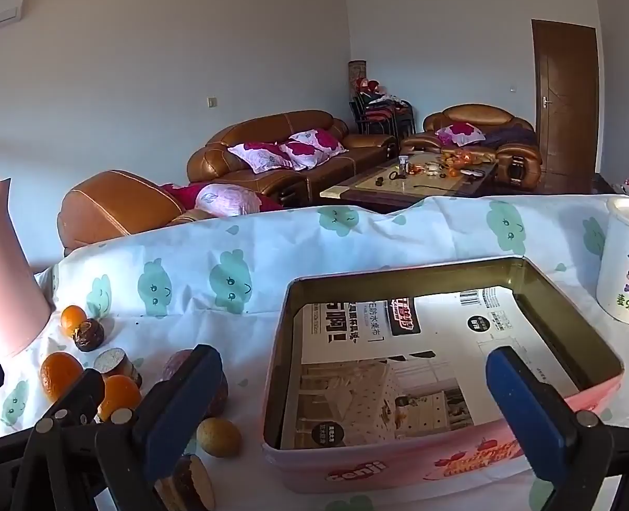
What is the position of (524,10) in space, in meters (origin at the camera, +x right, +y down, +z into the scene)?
(2.506, -3.133, 2.465)

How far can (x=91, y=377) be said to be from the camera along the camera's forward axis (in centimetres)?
12.5

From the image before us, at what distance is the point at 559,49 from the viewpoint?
2.469m

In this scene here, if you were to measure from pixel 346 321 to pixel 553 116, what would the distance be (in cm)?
440.1

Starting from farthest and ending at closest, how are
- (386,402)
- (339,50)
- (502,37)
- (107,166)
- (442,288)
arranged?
(339,50)
(502,37)
(107,166)
(442,288)
(386,402)

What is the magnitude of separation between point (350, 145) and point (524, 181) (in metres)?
1.904

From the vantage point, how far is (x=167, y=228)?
353 millimetres

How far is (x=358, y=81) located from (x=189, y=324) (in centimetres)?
442.6

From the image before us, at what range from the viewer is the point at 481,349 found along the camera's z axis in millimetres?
206

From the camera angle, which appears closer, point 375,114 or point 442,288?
point 442,288

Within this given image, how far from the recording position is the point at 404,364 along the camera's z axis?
0.211 metres

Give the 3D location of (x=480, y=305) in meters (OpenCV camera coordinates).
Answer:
(0.141, 0.044, 0.246)

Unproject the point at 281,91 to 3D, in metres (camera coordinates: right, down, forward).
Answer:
(-0.399, -1.795, 3.191)

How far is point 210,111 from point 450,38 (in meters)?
3.142

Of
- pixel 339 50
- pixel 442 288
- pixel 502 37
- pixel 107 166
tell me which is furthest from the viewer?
pixel 339 50

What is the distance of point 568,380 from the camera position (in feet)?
0.501

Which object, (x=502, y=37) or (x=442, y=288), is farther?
(x=502, y=37)

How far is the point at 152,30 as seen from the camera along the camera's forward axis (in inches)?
73.91

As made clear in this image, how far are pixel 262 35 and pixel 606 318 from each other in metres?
3.615

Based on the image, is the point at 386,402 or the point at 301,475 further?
the point at 386,402

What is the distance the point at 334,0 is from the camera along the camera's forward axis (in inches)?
135.77

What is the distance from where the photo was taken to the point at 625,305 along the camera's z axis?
0.581 feet

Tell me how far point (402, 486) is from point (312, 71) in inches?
162.28
